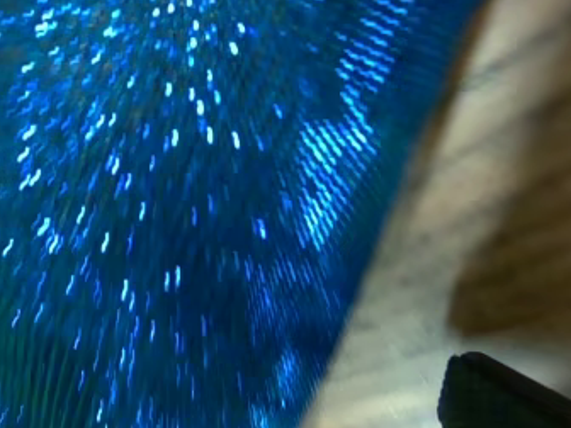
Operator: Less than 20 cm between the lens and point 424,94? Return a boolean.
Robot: True
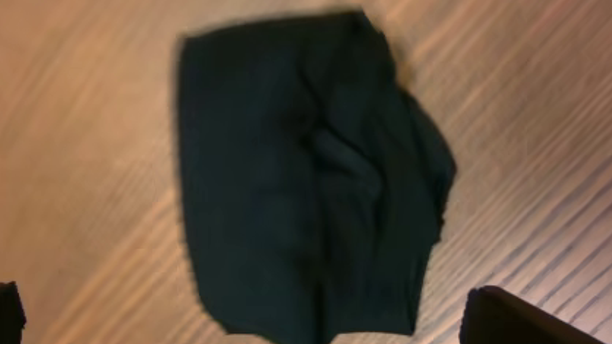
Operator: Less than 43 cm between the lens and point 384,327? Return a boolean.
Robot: True
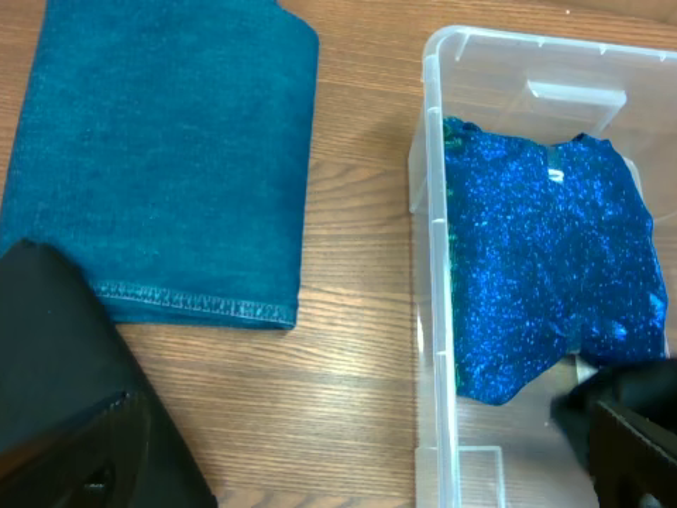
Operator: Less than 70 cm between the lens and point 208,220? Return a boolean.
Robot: True
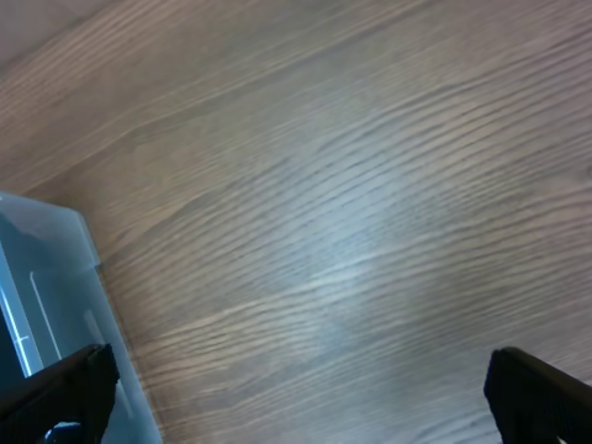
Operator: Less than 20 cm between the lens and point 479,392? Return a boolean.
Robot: False
